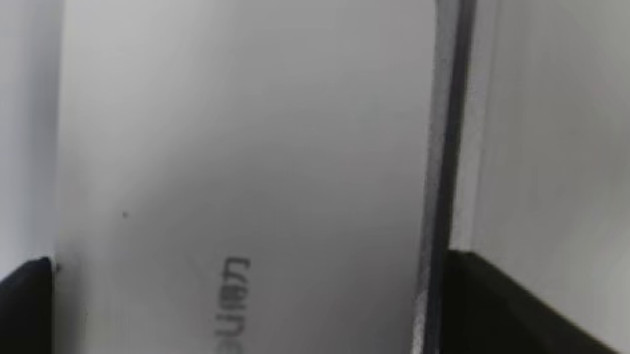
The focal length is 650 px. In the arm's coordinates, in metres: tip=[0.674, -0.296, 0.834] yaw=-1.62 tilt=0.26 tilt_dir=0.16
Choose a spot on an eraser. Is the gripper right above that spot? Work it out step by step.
Eraser: at (244, 202)
Spot straight below the gripper: (247, 300)
Error right in the picture ≈ 0.000 m
Error up in the picture ≈ 0.021 m
Picture right, in the arm's axes = (cos(yaw), sin(yaw)) = (cos(-1.62), sin(-1.62)) = (-0.049, -0.999)
Picture up, in the arm's axes = (-sin(yaw), cos(yaw)) = (0.999, -0.049)
Move = error right × picture right + error up × picture up = 0.000 × (-0.049, -0.999) + 0.021 × (0.999, -0.049) = (0.021, -0.001) m
New position = tip + move = (0.674, -0.296) + (0.021, -0.001) = (0.695, -0.297) m
Distance to move = √(0.021² + (-0.001)²) = 0.021 m
Lined up (within 0.02 m)? 0.021 ≥ 0.02, so no
